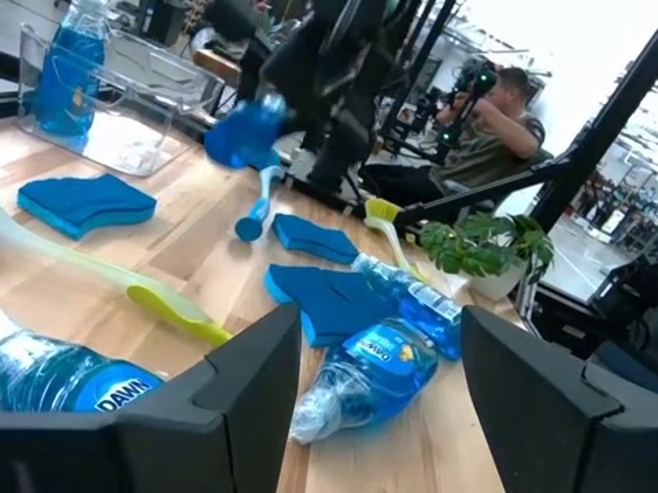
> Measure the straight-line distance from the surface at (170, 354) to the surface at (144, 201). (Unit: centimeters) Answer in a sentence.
The actual distance between the surface at (170, 354) and the surface at (144, 201) is close to 19.7 centimeters.
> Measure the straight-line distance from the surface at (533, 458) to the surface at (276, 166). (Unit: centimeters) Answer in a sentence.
The actual distance between the surface at (533, 458) and the surface at (276, 166) is close to 71.2 centimeters.
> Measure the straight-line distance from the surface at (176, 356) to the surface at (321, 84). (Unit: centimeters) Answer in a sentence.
The actual distance between the surface at (176, 356) and the surface at (321, 84) is close to 23.7 centimeters.
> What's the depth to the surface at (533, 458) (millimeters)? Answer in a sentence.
In this image, the depth of the surface at (533, 458) is roughly 73 millimeters.
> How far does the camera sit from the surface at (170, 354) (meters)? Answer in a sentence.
The camera sees the surface at (170, 354) at a depth of 0.319 meters.
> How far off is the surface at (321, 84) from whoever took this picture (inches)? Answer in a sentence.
From where the picture was taken, the surface at (321, 84) is about 14.2 inches away.
